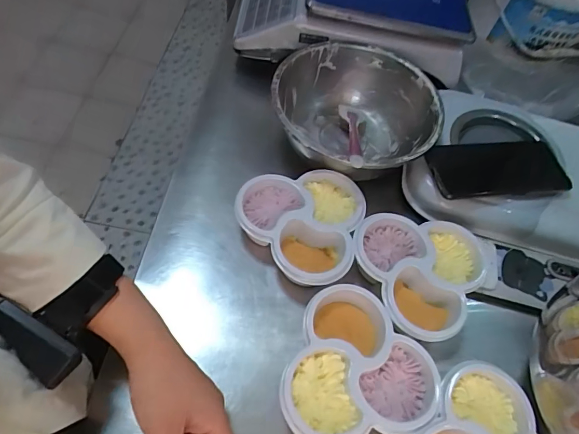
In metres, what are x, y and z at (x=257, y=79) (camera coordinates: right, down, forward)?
(-0.048, -0.204, 0.611)

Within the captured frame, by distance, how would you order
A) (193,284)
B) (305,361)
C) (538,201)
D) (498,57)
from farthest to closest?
1. (498,57)
2. (538,201)
3. (193,284)
4. (305,361)

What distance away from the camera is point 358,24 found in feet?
1.75

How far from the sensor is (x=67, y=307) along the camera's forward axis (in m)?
0.31

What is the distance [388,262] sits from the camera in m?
0.45

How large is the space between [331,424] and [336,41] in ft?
1.49

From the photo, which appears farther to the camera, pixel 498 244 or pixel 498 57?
pixel 498 57

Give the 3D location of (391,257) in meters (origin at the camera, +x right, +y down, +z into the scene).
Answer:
(0.113, 0.044, 0.455)

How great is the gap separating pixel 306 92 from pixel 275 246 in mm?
264

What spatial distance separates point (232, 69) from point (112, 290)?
421mm

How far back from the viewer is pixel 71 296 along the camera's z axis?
305mm

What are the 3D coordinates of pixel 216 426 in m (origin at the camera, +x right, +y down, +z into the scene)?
(-0.057, 0.163, 0.322)

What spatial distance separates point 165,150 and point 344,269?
1.22 meters

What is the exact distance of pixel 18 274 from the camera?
0.29 m

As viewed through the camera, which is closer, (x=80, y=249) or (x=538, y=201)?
(x=80, y=249)

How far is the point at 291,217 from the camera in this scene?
0.45 meters

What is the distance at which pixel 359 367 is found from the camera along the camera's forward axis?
1.225 feet

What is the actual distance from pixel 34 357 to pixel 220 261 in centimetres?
19.3

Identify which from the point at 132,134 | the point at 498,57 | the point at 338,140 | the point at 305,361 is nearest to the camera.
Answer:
the point at 305,361

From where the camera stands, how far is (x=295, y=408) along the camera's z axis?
0.36 metres

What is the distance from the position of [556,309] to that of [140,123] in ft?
4.85

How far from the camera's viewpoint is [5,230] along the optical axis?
11.10 inches
